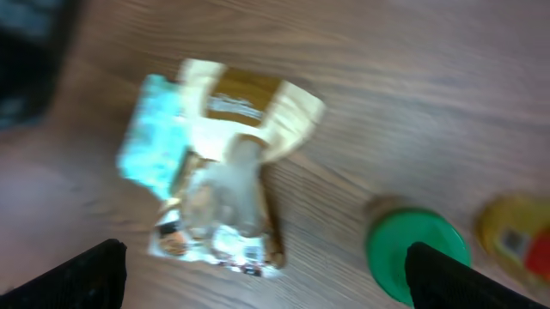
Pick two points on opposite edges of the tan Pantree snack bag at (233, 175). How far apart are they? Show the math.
Actual size ≈ 19.7 cm
Opposite edges: (216, 263), (255, 73)
Size in pixels = √((255 − 216)² + (263 − 73)²) = 194 px
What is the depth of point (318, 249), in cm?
28.9
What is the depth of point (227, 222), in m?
0.275
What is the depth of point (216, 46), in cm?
32.3
